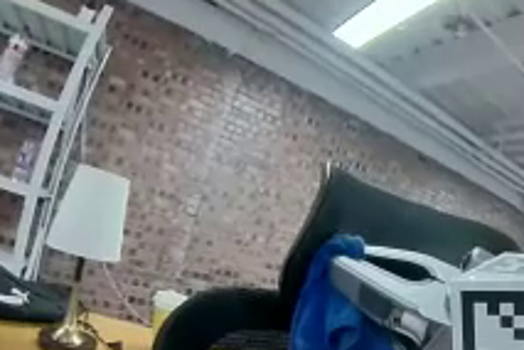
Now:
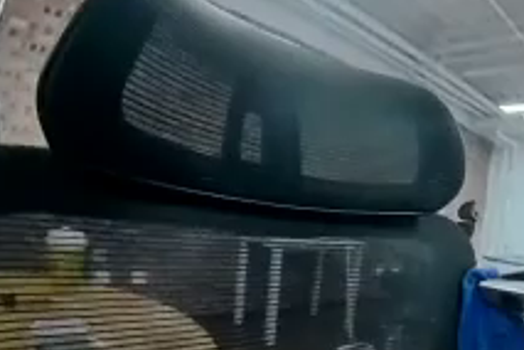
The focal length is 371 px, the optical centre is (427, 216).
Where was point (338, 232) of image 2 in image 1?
hidden
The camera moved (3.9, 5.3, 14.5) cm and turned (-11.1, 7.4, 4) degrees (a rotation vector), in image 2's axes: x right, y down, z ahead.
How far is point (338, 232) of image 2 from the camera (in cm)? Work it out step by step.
In image 1: hidden, so can't triangulate
Depth by eye ≈ 32.5 cm
